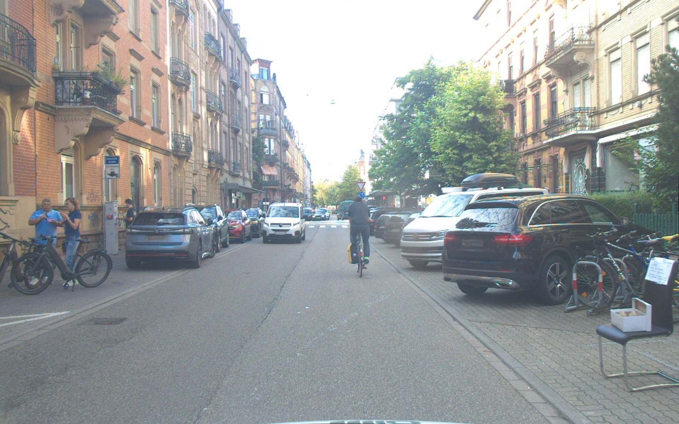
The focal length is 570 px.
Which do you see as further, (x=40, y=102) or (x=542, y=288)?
(x=40, y=102)

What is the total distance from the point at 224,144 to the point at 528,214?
116 feet

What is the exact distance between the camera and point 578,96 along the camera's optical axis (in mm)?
27931

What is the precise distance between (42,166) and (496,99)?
23.5m

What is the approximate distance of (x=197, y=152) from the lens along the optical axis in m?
34.7

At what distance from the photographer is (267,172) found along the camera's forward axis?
78857 millimetres

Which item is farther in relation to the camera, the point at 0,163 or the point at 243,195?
the point at 243,195

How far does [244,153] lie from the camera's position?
5217 centimetres

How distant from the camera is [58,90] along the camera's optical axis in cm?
1615

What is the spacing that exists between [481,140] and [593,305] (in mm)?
24063

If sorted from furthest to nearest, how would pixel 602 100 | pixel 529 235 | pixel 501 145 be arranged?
1. pixel 501 145
2. pixel 602 100
3. pixel 529 235

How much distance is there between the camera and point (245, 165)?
170ft

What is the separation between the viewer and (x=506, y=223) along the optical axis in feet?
28.5

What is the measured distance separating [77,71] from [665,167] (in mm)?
17586

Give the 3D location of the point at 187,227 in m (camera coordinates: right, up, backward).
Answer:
(-3.92, -0.46, -14.21)

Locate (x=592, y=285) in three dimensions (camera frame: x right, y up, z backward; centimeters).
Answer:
(353, -105, -813)

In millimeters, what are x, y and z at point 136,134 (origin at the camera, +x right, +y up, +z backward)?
(-8564, 2893, -23454)

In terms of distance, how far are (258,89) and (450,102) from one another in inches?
2025

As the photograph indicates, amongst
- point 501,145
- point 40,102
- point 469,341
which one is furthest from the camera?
point 501,145

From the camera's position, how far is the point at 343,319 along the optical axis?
8.00 m

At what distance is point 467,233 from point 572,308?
193 cm

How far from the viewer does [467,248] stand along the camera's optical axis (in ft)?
29.9

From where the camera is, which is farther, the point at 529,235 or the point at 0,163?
the point at 0,163
